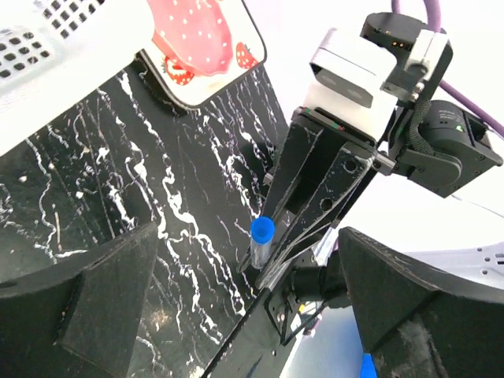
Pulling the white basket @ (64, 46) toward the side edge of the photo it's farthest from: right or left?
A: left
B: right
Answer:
B
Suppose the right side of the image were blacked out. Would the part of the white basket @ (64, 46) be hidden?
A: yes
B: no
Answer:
B
